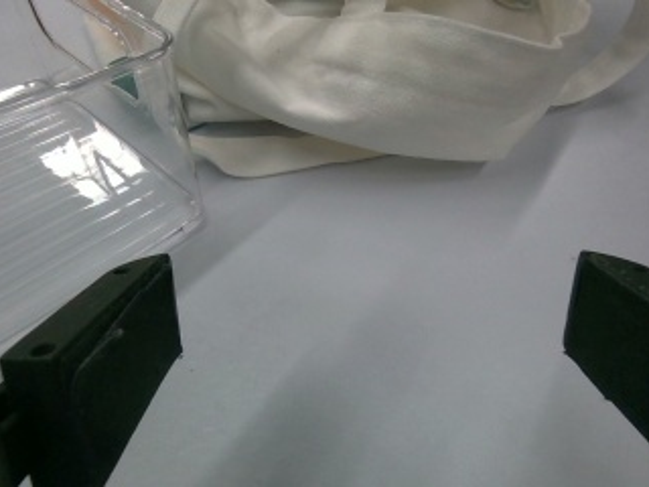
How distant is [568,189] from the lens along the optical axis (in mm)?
219

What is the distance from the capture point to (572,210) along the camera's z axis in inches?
8.27

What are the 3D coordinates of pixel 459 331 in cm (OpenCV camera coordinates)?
(5.0, 3.3, 16.3)

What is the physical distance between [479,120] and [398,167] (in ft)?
0.164

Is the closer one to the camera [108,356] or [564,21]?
[108,356]

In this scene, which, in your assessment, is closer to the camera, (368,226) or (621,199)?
(368,226)

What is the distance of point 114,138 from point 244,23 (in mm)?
86

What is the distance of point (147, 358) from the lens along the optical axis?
7.9cm

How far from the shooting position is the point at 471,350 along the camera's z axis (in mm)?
158

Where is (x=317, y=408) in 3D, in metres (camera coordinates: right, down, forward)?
(-0.002, 0.053, 0.141)

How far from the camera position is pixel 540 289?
178mm

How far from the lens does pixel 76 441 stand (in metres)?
0.060

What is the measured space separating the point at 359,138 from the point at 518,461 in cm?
13.1

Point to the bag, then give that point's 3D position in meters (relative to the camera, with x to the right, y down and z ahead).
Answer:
[376,82], at (0.021, -0.064, 0.174)

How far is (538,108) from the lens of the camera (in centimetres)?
19.2

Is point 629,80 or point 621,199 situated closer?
point 621,199

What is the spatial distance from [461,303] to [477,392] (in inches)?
1.41

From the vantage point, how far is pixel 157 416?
0.447 feet
